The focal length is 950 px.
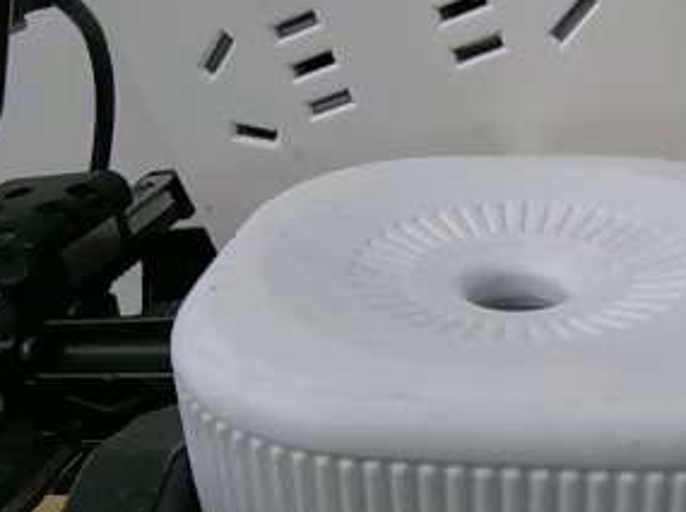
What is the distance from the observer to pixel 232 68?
142 mm

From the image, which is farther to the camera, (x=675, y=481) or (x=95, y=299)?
(x=95, y=299)

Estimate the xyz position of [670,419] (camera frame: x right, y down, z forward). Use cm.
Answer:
(2.1, 1.1, 5.9)

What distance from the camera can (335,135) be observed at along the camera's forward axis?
14.0 centimetres

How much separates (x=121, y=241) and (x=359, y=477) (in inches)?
5.80

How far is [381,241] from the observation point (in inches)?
3.61

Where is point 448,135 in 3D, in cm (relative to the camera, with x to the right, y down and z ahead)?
(1.5, -1.7, 13.3)

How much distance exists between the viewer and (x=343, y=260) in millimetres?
87

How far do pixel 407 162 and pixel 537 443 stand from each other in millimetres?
55

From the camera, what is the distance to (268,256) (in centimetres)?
8.7

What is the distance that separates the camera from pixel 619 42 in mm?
120

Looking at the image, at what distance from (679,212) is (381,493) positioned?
0.047 metres

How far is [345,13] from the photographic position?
13.1cm

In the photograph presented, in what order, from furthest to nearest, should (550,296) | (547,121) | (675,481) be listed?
(547,121)
(550,296)
(675,481)

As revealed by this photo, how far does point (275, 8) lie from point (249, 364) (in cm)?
8.0

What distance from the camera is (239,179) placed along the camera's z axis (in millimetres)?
152

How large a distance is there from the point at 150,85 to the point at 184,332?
83 millimetres

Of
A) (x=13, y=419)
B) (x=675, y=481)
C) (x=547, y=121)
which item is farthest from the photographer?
(x=13, y=419)

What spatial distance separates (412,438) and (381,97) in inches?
3.18

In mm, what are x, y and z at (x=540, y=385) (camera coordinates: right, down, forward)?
(13, 9, 62)

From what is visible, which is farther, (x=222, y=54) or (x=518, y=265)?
(x=222, y=54)

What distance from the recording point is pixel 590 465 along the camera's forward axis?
0.060m

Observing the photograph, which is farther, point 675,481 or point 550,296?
point 550,296
